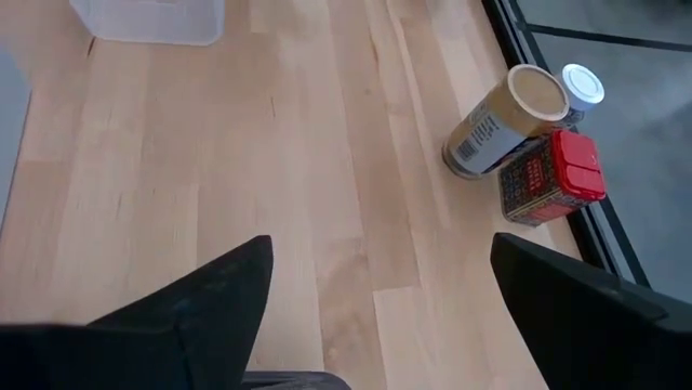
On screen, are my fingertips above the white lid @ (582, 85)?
No.
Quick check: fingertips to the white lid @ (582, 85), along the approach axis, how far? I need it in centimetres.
To be level with the white lid @ (582, 85), the gripper must still advance 24.1 cm.
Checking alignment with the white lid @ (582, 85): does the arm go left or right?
Compared with the jaws, the white lid @ (582, 85) is off to the right.
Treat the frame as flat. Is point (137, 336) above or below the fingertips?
Point (137, 336) appears below the fingertips in the frame.
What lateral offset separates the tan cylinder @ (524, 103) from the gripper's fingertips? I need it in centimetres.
I need to move sideways to line up with the tan cylinder @ (524, 103), and the move is 13.8 cm to the right.
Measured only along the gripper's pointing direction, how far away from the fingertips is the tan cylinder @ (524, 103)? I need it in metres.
Measured along the approach axis, the fingertips are short of the tan cylinder @ (524, 103) by 0.205 m.
